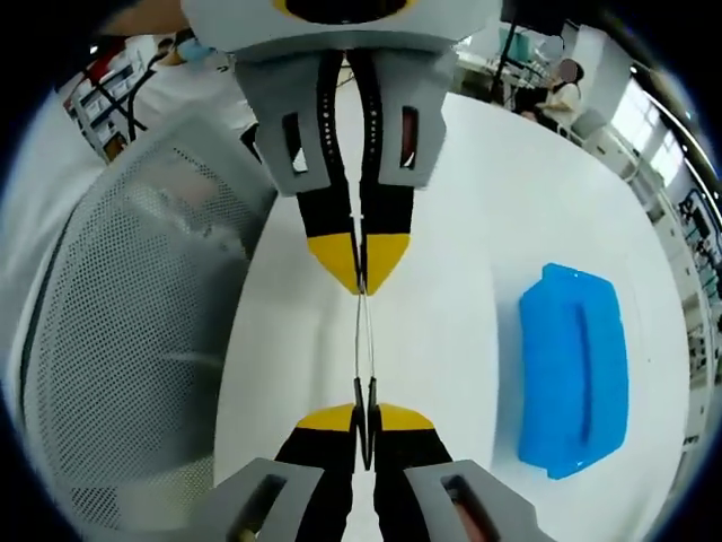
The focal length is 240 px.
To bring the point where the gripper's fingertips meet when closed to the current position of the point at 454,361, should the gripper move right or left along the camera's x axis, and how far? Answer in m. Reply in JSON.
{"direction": "right", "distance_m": 0.065}

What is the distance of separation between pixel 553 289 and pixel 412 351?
0.402 feet

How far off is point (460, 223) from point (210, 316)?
266 millimetres

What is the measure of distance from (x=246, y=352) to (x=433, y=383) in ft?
0.47

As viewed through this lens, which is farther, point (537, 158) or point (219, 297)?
point (537, 158)

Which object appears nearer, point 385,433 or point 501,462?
point 385,433

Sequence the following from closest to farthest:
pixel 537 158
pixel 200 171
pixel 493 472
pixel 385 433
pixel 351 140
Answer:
pixel 385 433 < pixel 493 472 < pixel 200 171 < pixel 351 140 < pixel 537 158

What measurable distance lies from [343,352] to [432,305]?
0.262 feet

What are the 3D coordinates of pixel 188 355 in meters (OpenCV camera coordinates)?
(-0.159, 0.059, 0.170)

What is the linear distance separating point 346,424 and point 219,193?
239 millimetres

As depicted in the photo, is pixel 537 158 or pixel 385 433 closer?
pixel 385 433

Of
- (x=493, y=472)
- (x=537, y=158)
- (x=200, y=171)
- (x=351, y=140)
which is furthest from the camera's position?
(x=537, y=158)

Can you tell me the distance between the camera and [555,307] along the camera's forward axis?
136 mm

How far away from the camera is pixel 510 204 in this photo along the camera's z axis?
0.25m

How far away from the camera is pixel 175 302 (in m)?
0.16

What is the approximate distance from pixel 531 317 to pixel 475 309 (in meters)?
0.05

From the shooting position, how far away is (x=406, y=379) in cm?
16.3

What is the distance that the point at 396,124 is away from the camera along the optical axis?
74 mm

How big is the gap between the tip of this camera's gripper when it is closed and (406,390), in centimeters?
4.5

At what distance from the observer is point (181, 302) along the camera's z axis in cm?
16.9

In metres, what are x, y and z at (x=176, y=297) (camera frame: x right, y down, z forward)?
(-0.166, 0.006, 0.165)

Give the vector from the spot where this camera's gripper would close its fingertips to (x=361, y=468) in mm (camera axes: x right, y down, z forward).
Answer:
(-5, 62, 9)

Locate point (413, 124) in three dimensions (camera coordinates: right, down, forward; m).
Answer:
(0.019, -0.065, 0.076)

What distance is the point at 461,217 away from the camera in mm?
230

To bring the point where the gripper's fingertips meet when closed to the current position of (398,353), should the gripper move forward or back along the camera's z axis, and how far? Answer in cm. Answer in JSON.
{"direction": "forward", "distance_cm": 4.6}

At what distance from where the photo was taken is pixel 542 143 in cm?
35.5

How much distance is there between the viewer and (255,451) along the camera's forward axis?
0.13 m
